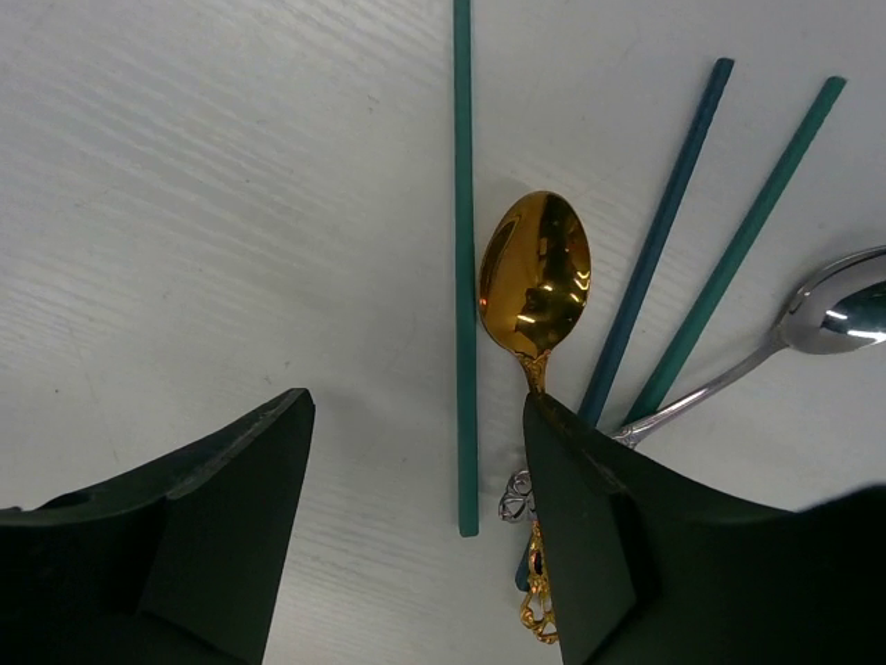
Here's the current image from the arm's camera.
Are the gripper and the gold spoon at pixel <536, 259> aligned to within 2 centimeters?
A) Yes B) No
B
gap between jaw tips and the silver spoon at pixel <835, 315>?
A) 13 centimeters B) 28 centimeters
A
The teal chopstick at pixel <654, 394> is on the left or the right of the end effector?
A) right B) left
A
